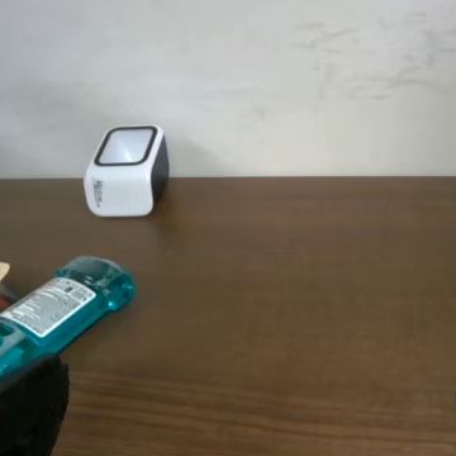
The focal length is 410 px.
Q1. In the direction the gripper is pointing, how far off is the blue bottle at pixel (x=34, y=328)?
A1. 0.179 m

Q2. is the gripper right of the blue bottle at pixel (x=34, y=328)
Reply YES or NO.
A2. YES

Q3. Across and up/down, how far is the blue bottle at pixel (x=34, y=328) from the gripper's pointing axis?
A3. 0.175 m left, 0.130 m down

